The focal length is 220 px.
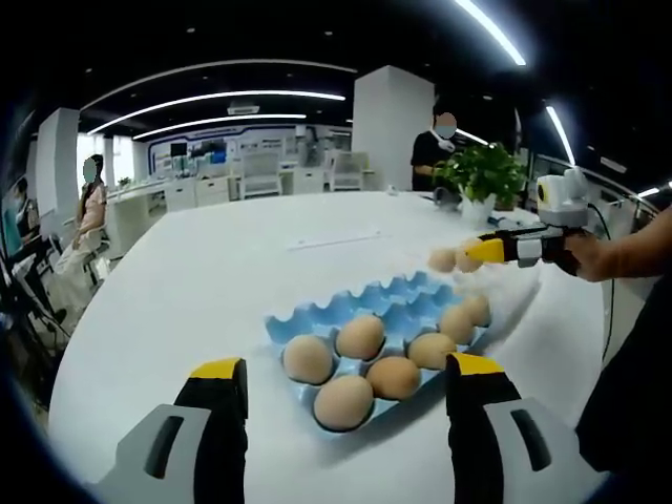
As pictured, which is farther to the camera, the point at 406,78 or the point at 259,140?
the point at 259,140

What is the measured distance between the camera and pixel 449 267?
12.74 inches

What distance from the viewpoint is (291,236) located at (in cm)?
51.5

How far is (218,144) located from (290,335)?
5.48m

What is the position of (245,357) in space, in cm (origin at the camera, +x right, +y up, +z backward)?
(-10.3, -10.7, -20.0)

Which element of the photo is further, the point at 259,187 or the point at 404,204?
the point at 259,187

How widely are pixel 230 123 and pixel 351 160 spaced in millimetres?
4702

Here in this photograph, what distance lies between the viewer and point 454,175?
2.485 feet

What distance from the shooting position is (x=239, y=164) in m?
2.09

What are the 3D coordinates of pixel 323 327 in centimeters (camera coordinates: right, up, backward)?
(-1.8, -6.8, -20.4)

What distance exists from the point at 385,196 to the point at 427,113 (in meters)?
3.01

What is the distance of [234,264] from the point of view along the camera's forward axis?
38.5cm

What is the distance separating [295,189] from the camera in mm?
2545

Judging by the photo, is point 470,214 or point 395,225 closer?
point 395,225

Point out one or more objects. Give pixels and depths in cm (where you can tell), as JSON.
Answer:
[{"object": "potted green plant", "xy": [485, 173], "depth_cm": 62.6}, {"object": "blue egg tray", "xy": [404, 298]}]

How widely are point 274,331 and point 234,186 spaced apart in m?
2.48

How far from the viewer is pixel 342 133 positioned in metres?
5.86

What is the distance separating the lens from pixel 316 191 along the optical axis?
264.3 cm
